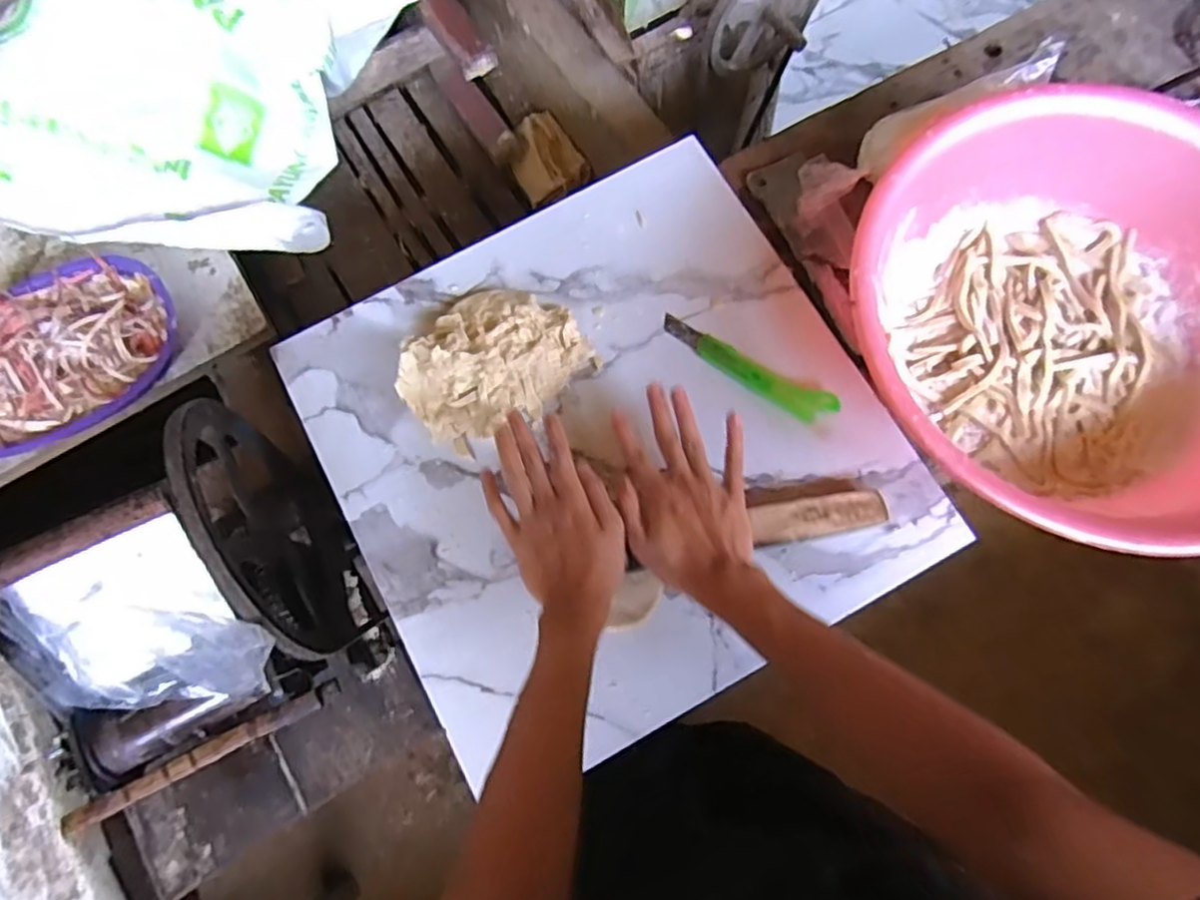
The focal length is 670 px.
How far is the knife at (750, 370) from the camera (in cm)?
64.7
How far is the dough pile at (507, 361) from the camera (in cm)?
63.4
